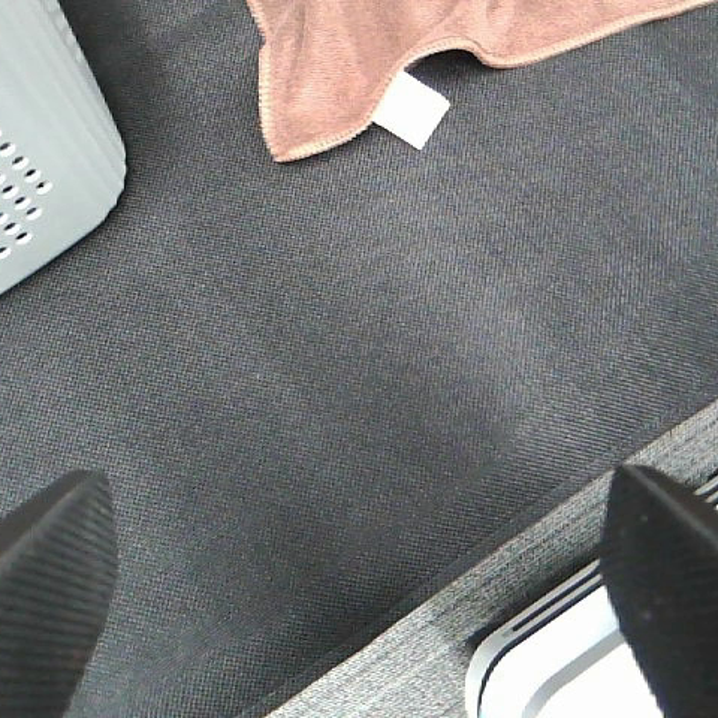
<question>Follow the gripper's pointing line: does it get within 50 mm of the brown towel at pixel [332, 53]? Reply YES or NO.</question>
<answer>NO</answer>
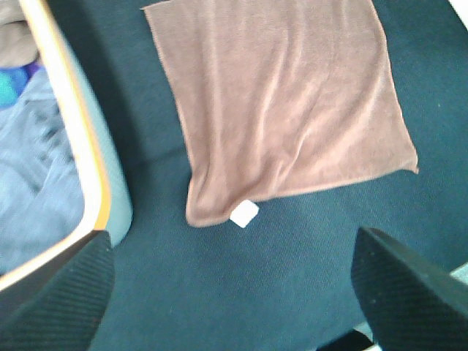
<question>Follow the gripper's pointing line: does it get within 30 mm of the brown towel at pixel [281, 83]? Reply YES or NO.</question>
<answer>NO</answer>
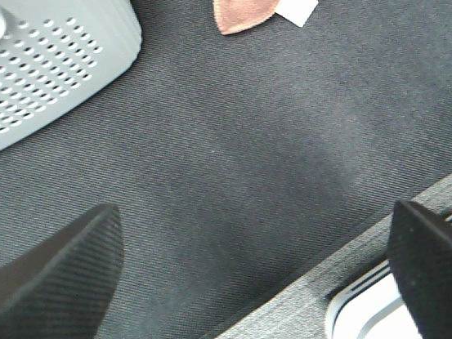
<question>Follow the gripper's pointing line: does it get within 50 mm of the white bin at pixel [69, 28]? Reply YES or NO.</question>
<answer>NO</answer>
